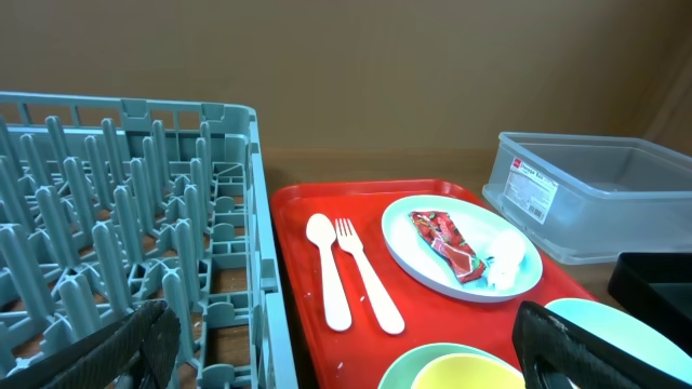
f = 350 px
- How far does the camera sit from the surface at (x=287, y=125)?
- 59.9 cm
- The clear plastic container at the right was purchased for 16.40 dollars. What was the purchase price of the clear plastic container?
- The clear plastic container was purchased for 16.40 dollars.
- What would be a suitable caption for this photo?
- Tableware on a red tray beside a dish rack
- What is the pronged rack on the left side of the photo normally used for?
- It is normally used for holding dishes upright while they are washed or dried.
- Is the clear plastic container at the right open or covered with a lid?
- Open, without a lid
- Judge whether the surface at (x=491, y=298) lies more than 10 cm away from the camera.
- yes
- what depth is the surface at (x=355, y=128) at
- 63.6 cm
